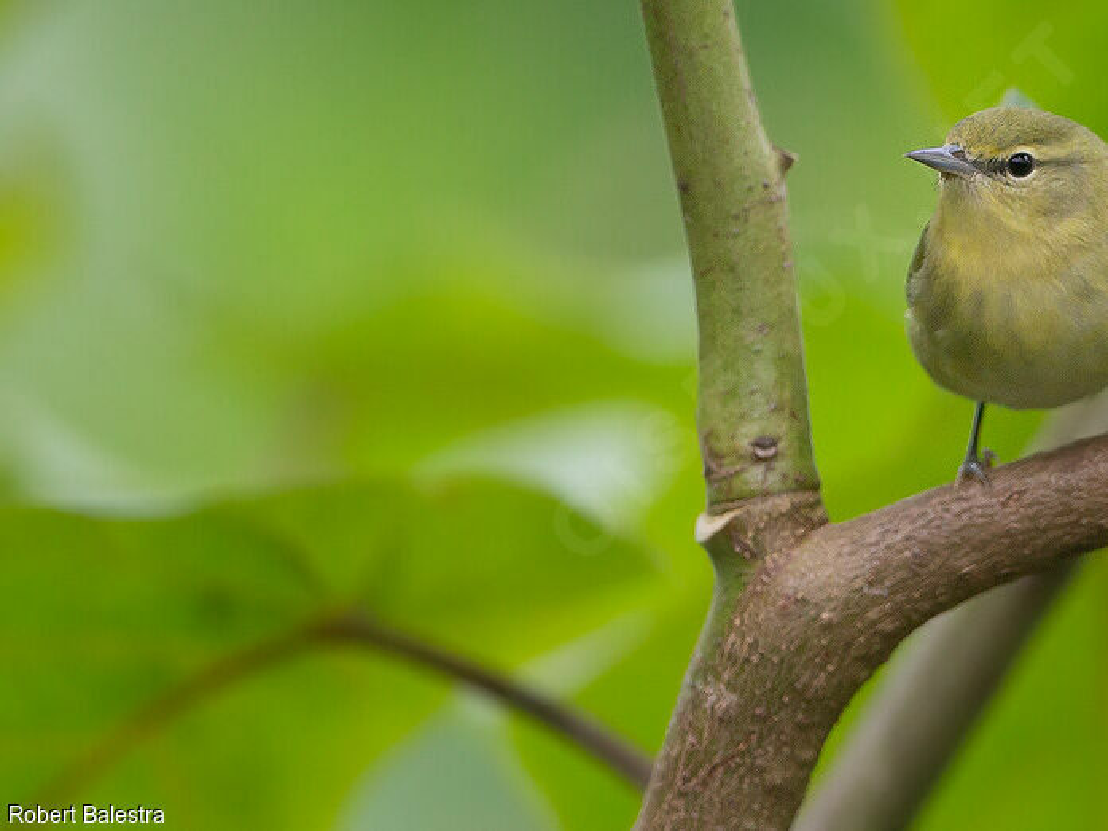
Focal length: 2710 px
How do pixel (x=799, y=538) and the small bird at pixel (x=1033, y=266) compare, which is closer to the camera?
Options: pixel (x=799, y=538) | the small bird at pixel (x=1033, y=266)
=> pixel (x=799, y=538)
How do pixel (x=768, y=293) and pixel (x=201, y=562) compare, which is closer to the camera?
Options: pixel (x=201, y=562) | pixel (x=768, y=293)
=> pixel (x=768, y=293)
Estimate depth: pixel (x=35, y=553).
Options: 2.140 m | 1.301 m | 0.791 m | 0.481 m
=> 0.481 m
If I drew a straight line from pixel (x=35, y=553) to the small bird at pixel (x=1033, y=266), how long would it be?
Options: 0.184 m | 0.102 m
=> 0.184 m
